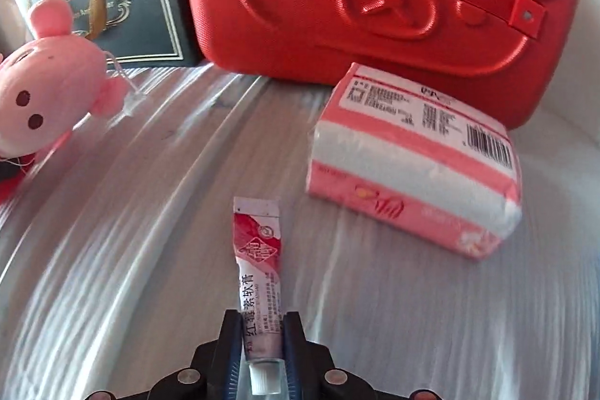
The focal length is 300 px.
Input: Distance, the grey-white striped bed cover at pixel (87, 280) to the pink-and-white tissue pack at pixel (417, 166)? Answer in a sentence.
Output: I get 19.9 centimetres.
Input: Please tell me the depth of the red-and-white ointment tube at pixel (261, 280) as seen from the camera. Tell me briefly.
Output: Estimated at 13.4 centimetres.
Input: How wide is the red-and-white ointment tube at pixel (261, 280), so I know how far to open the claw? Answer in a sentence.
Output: That'd be about 1.8 centimetres.
